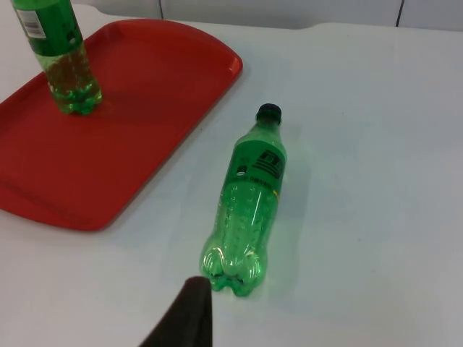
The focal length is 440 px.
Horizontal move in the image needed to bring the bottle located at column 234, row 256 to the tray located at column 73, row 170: left.
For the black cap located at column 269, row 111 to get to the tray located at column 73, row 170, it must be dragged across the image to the left.
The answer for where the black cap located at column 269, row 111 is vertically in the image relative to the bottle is up.
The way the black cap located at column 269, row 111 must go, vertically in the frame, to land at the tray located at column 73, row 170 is down.
